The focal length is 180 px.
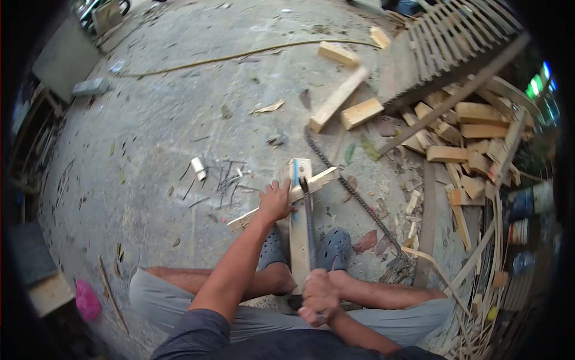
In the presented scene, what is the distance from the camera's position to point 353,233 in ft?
2.298

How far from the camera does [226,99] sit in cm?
74.8

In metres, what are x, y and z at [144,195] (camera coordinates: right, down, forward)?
(-0.620, 0.062, 0.618)

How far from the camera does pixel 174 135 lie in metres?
0.689

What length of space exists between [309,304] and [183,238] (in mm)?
560

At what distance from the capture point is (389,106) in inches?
28.91

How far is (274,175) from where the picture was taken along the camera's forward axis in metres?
0.703

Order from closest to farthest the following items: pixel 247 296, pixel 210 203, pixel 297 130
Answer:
pixel 247 296
pixel 210 203
pixel 297 130

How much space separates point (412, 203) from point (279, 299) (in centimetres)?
74.2

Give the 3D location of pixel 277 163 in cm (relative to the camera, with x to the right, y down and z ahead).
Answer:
(-4.0, -6.7, 71.6)

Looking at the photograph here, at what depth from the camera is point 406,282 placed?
0.670 metres

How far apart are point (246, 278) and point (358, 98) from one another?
91.2cm

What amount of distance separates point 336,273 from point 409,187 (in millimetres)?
590

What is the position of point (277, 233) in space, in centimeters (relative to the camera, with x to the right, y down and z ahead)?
(-3.4, 18.6, 63.7)

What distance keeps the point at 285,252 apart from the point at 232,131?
52.2cm

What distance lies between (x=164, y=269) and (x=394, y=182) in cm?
92.0

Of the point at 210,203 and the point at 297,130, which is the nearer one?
the point at 210,203

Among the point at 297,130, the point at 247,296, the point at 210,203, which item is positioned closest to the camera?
the point at 247,296

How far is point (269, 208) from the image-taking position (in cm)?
50.3

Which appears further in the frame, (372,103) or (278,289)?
(372,103)

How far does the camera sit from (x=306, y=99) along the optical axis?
0.778 m

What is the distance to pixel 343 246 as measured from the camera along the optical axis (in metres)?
0.610
